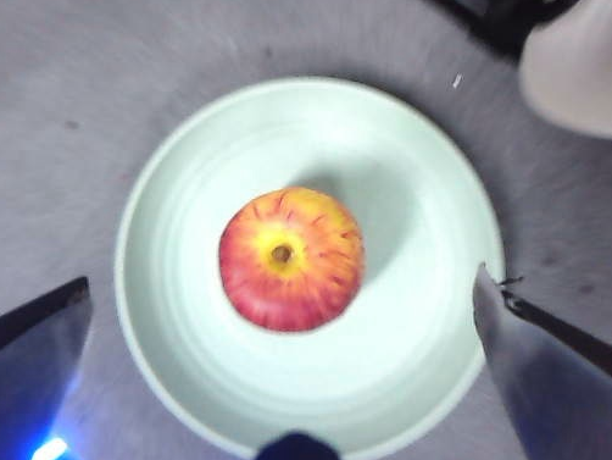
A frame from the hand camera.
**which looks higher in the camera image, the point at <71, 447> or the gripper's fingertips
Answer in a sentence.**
The gripper's fingertips are higher in the camera image.

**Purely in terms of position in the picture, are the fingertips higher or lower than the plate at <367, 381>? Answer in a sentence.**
The fingertips are higher in the picture.

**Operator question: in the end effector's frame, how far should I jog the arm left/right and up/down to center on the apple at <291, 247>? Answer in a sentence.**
To line the gripper up with the apple at <291, 247> in its own frame, it should move 0.2 centimeters right and 4.0 centimeters down.

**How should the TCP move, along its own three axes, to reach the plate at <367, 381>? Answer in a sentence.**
You'd move 4.3 centimeters right, 13.3 centimeters down and 12.4 centimeters forward.

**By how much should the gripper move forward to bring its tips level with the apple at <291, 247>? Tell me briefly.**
The apple at <291, 247>: 10.1 centimeters.

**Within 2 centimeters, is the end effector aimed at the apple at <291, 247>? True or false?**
False.

